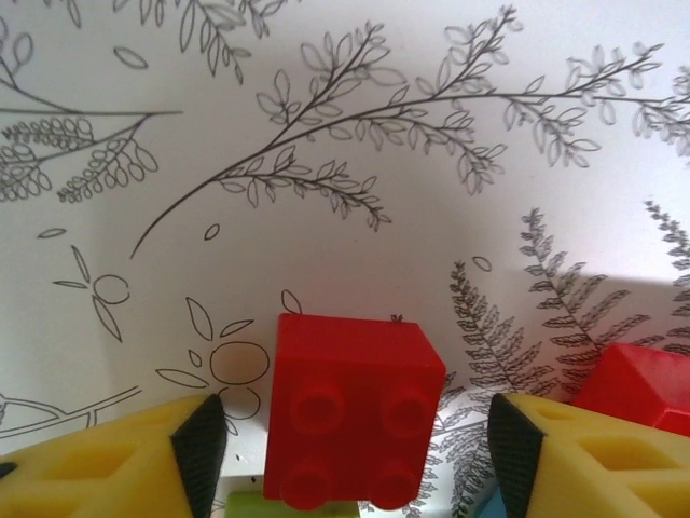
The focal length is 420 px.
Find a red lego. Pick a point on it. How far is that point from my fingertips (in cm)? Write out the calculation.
Where the fingertips would meet: at (356, 413), depth ≈ 9.4 cm
Red lego: at (358, 383), depth ≈ 7.5 cm
Forward = object depth − fingertip depth = 7.5 − 9.4 = -1.9 cm
Right of the fingertips ≈ 0.0 cm
Down from the fingertips ≈ -1.2 cm
Distance = √(forward² + right² + down²) = √((-1.9)² + 0.0² + (-1.2)²) = 2.2 cm
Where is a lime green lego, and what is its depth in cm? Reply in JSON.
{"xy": [238, 502], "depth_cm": 10.0}
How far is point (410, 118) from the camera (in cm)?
8.3
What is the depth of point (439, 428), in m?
0.104
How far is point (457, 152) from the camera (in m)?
0.086
